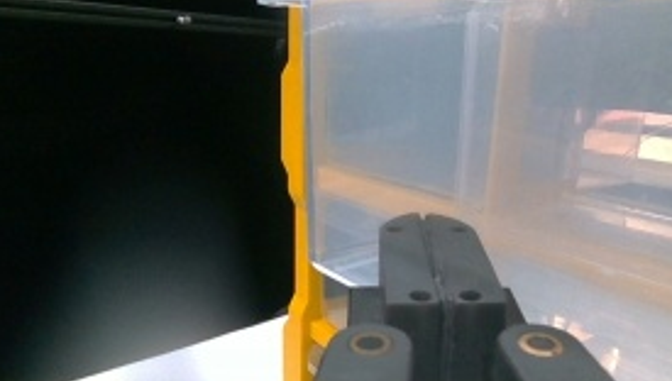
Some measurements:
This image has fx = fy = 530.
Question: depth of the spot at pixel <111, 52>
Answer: 119.8 centimetres or so.

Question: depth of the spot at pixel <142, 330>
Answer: 131.1 centimetres or so.

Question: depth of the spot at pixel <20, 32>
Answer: 108.4 centimetres or so.

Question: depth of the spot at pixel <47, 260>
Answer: 115.8 centimetres or so.

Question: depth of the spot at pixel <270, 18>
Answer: 143.8 centimetres or so.

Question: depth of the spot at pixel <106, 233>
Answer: 123.1 centimetres or so.

